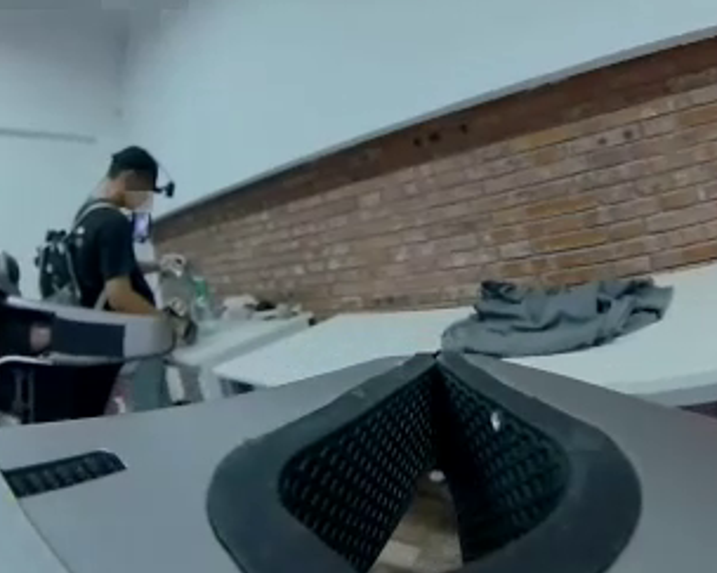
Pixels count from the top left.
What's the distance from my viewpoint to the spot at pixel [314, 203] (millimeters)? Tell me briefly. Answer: 1602 millimeters from the camera.
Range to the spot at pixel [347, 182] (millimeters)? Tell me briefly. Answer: Around 1467 millimeters.
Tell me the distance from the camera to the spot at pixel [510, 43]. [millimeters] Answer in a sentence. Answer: The camera is 828 millimeters from the spot at pixel [510, 43].
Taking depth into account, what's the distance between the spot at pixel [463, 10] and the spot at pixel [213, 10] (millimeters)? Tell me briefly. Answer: Straight line: 1582 millimeters.
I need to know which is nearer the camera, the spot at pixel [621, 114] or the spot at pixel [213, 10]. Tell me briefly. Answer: The spot at pixel [621, 114], it seems.
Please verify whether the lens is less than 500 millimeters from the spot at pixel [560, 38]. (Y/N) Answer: N
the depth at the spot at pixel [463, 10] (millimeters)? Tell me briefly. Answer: Around 881 millimeters.
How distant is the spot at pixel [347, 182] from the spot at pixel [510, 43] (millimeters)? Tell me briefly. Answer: Just about 858 millimeters.
